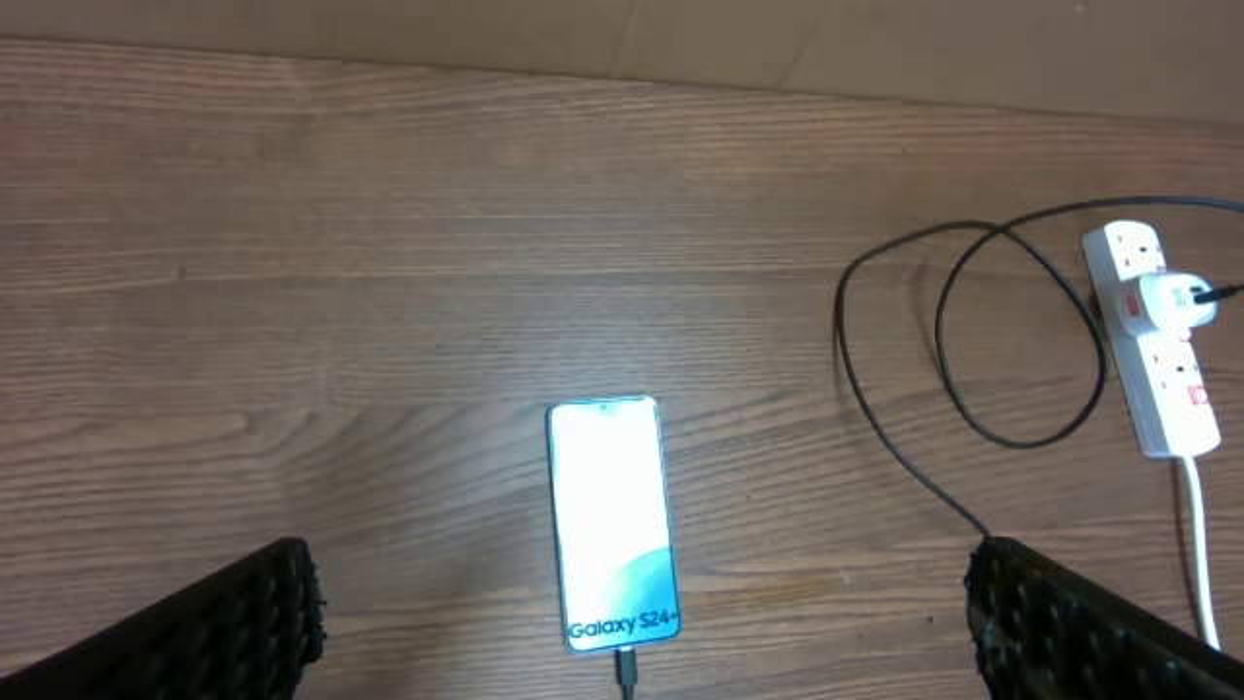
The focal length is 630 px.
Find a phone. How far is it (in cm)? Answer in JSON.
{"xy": [611, 504], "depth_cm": 41.6}
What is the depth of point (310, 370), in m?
0.400
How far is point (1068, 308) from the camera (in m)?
0.554
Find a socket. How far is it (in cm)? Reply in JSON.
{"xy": [1155, 358], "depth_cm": 53.0}
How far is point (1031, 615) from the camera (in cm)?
7.9
